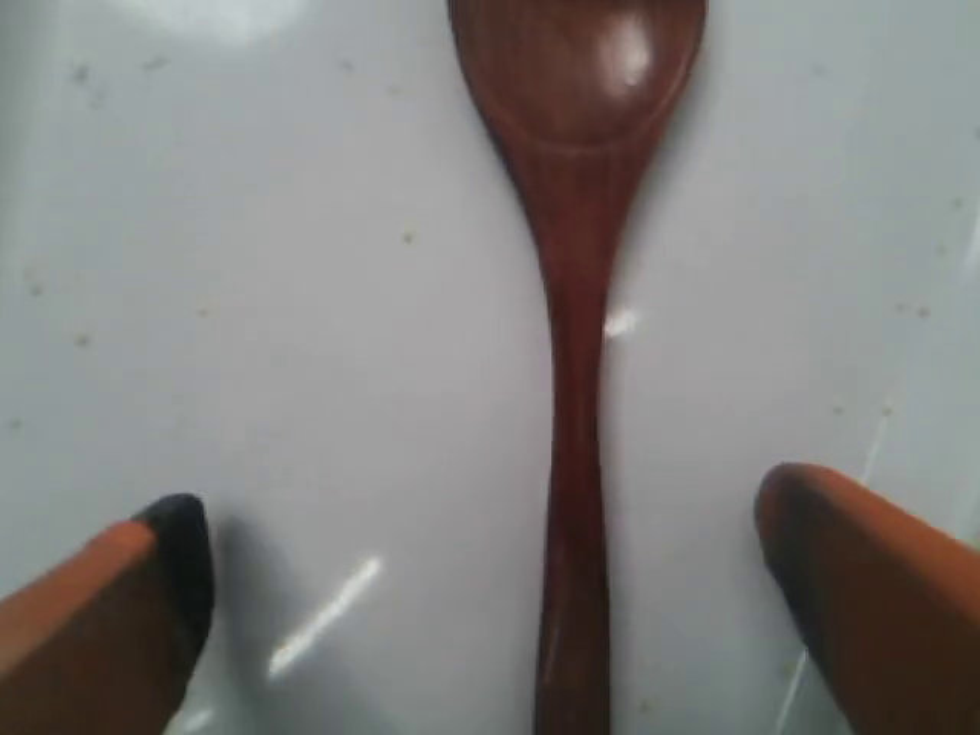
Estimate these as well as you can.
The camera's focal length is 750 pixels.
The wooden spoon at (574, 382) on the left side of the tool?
No.
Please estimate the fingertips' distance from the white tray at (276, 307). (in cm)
5.7cm.
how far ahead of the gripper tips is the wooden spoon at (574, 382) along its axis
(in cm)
1.4cm.
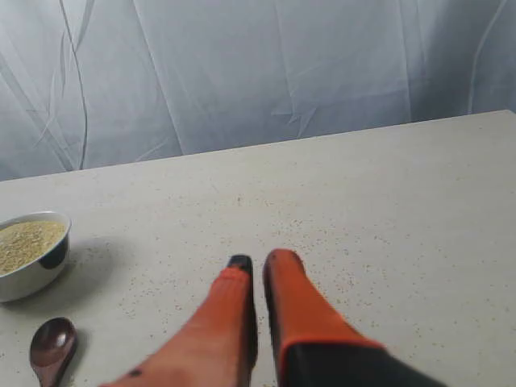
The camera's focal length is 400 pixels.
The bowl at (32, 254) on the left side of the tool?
Yes.
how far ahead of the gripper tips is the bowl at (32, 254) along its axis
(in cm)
30.2cm.
